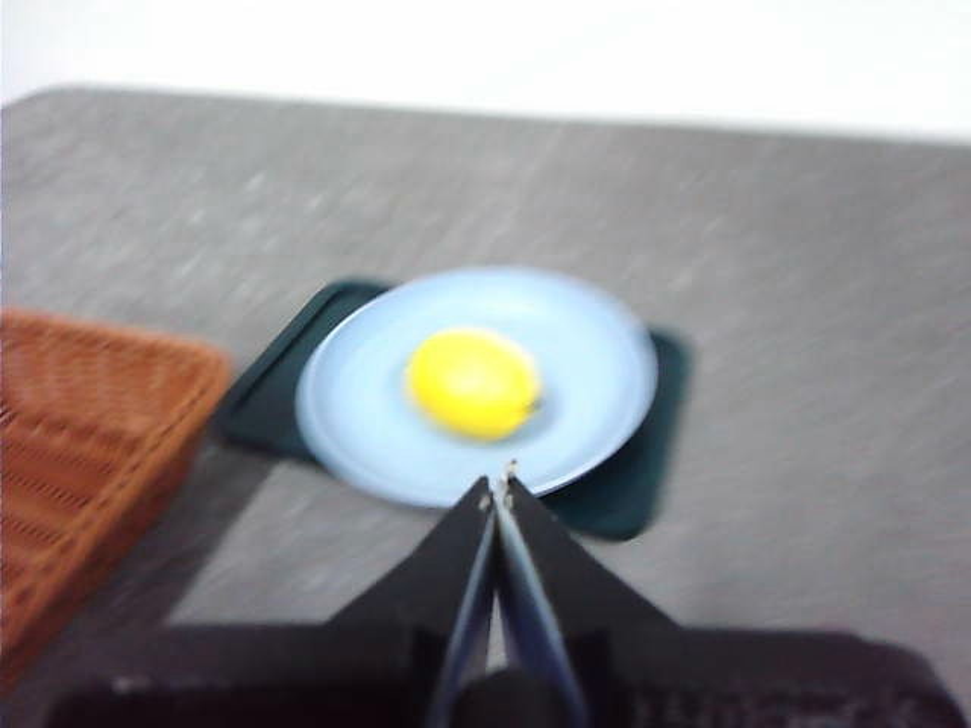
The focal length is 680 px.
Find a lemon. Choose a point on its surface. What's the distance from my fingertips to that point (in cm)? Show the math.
Where the fingertips would meet: pixel (503, 526), depth ≈ 12.3 cm
Lemon: pixel (472, 384), depth ≈ 35.0 cm
Forward = object depth - fingertip depth = 35.0 - 12.3 = 22.7 cm
Right of the fingertips ≈ -1.4 cm
Down from the fingertips ≈ -1.8 cm
Straight-line distance = √(forward² + right² + down²) = √(22.7² + (-1.4)² + (-1.8)²) = 22.8 cm
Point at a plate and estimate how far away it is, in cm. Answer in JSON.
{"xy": [600, 342], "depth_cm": 42.2}
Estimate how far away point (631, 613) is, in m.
0.082
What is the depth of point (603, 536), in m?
0.340
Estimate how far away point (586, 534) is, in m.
0.343
